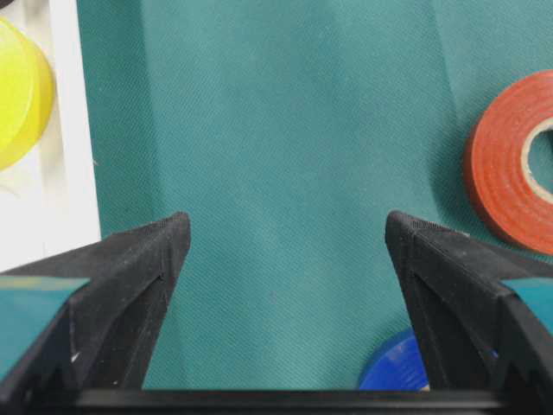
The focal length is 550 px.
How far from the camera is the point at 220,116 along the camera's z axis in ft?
0.813

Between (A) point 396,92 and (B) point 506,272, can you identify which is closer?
(B) point 506,272

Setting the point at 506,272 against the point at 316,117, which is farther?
the point at 316,117

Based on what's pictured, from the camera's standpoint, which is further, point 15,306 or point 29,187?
point 29,187

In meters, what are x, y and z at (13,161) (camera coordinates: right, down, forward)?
(-0.116, -0.020, 0.250)

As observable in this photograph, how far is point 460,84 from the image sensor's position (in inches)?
9.37

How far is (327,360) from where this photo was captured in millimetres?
233

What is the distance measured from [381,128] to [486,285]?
15.1 cm

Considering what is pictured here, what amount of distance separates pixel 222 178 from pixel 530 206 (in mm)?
127

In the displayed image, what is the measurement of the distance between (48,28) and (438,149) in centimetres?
18.7

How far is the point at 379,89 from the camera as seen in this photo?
0.242 metres

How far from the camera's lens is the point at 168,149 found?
0.817 feet

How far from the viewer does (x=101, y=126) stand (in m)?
0.253

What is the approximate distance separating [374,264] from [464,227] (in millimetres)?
41

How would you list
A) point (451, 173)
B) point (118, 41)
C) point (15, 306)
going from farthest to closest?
point (118, 41) → point (451, 173) → point (15, 306)

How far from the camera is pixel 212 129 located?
0.248 metres

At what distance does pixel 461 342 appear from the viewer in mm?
126

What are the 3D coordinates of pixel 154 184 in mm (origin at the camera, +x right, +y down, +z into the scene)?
(-51, -9, 248)

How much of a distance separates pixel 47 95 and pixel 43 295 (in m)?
0.174

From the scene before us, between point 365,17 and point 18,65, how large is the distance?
15.4cm

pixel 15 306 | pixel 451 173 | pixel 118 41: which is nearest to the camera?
pixel 15 306

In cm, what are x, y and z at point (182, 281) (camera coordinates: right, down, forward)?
(-3.7, 3.4, 24.3)

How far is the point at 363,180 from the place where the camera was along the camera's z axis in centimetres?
23.9
